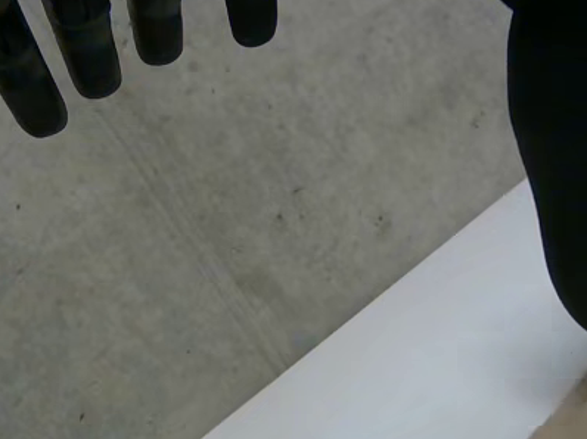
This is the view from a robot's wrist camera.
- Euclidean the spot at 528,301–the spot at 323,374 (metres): 0.22
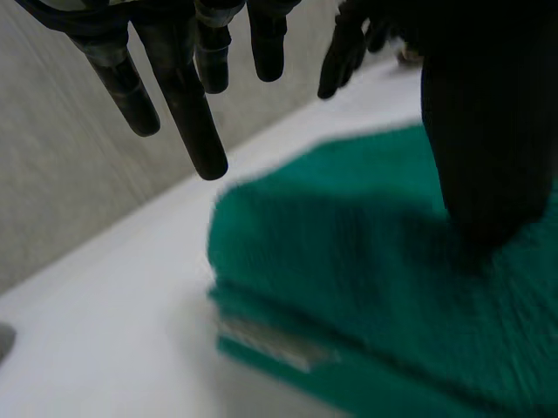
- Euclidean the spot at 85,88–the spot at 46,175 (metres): 0.16
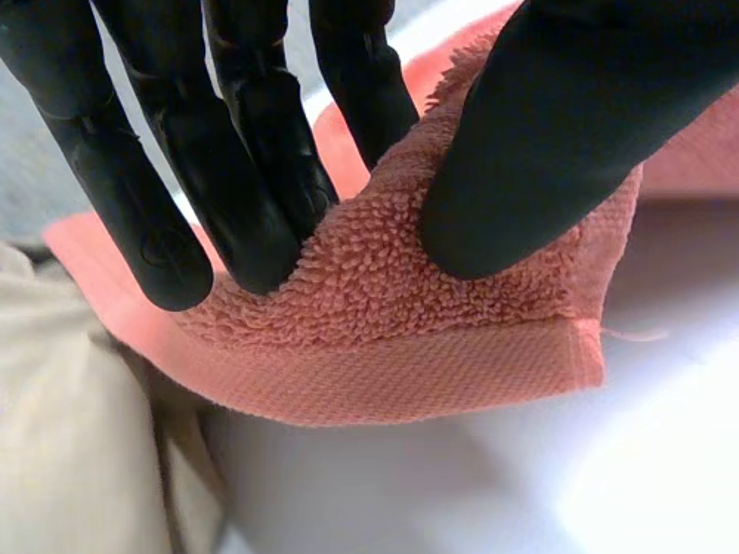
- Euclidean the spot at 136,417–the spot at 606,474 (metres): 0.17
